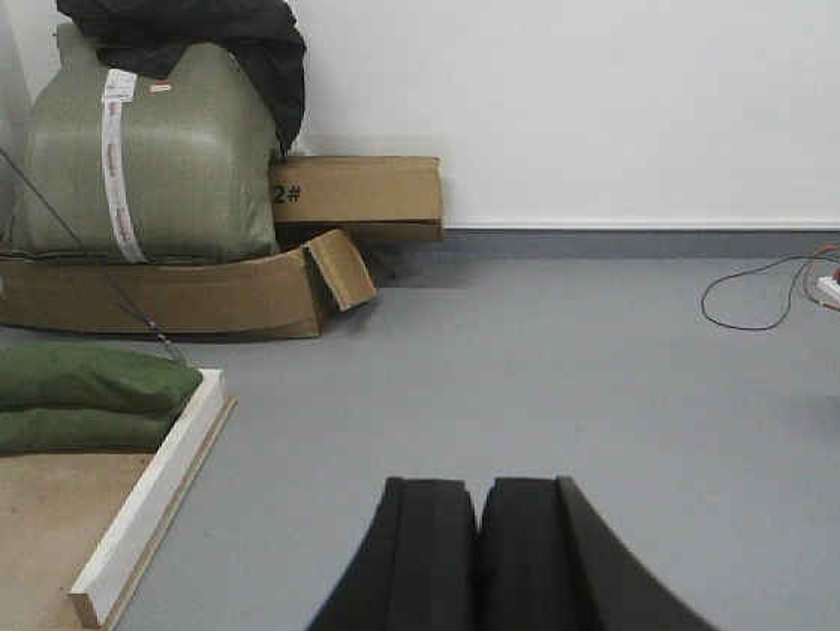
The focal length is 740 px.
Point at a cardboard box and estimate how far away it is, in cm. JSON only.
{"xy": [381, 198], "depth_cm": 212.4}
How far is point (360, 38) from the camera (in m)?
2.20
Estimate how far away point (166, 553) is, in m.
1.35
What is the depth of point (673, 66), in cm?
220.6
